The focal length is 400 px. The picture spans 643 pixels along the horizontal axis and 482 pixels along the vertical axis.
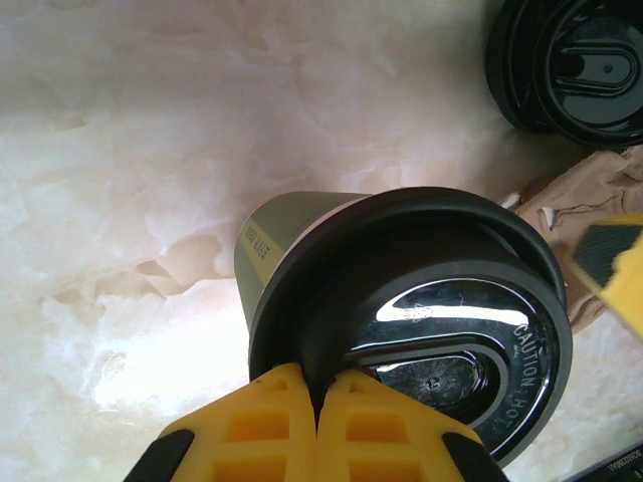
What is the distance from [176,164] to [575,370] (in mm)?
344

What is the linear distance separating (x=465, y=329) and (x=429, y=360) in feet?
0.037

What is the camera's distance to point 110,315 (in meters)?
0.185

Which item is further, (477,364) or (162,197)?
(162,197)

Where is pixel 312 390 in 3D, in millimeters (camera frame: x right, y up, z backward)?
(0, -29, -80)

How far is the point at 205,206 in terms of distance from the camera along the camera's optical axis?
0.190 m

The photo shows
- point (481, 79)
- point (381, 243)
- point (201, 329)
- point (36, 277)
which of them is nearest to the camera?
point (381, 243)

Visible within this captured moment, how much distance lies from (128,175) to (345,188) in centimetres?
10.7

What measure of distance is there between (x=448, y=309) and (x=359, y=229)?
2.7cm

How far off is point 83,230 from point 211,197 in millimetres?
57

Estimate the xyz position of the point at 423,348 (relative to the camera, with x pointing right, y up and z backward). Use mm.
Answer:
(25, -24, -90)

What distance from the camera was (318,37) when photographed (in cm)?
19.0

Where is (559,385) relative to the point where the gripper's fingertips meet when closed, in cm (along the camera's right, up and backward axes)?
(6.4, -0.3, -1.0)

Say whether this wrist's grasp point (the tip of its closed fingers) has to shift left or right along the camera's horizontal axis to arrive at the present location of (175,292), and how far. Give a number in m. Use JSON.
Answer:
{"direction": "left", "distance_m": 0.069}

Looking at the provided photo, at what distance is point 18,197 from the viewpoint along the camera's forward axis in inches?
6.37

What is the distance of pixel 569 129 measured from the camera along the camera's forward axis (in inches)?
8.35

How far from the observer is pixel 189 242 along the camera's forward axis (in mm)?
191

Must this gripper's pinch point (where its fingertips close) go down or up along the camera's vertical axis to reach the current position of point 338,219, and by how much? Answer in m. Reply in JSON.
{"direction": "up", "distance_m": 0.040}

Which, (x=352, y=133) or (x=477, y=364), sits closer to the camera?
(x=477, y=364)

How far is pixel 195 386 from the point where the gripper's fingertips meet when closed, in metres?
0.138

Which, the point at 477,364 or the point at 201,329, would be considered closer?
the point at 477,364

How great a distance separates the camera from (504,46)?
0.200 m

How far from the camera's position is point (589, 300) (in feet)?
0.803

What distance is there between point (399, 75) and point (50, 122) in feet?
0.544

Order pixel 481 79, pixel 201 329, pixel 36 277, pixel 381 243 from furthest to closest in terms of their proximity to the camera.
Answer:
pixel 481 79 → pixel 201 329 → pixel 36 277 → pixel 381 243

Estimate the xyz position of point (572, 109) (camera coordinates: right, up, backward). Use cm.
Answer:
(14.7, 7.7, -22.4)

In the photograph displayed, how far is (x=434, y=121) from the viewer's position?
0.224m
